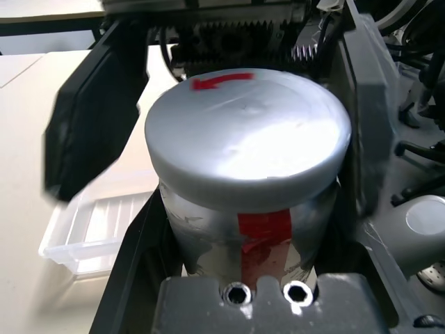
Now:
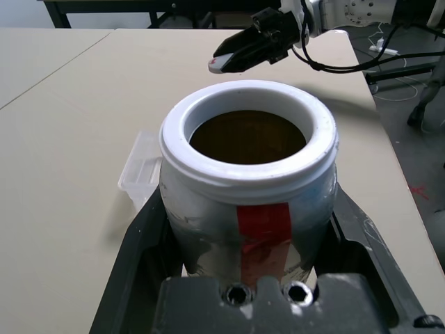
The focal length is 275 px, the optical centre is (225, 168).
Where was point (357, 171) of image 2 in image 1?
hidden
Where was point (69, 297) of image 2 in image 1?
out of view
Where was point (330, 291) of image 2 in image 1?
on the gripper
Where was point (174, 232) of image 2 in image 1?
on the gripper
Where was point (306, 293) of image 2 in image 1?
on the gripper
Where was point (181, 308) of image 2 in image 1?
on the gripper
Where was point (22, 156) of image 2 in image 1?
out of view
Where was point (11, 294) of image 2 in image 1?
out of view
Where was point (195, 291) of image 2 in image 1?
on the gripper
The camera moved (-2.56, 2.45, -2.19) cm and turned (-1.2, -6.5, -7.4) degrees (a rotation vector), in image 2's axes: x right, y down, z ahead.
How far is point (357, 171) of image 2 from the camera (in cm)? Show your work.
Match in image 1: hidden, so can't triangulate
Depth ≈ 30.5 cm
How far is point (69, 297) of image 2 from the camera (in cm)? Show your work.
Match in image 1: out of view, so can't triangulate
Depth ≈ 20.3 cm
